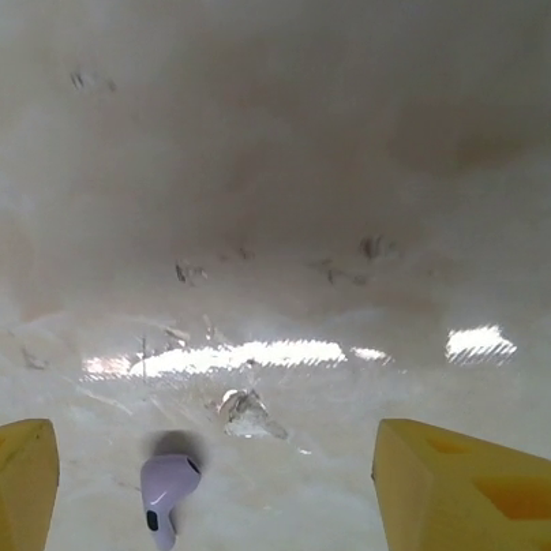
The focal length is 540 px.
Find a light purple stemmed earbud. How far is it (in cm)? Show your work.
Position in the image: (165, 490)
Edge pixels: (149, 528), (179, 454)
Apparent size = sqrt((179 - 149)^2 + (528 - 454)^2) = 80 px
Physical size: about 2.1 cm
Depth = focal length * physical size / apparent size = 540 * 2.1 / 80 = 14.2 cm
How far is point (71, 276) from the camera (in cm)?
14.6
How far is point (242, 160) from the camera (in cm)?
12.9
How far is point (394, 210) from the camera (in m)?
0.12
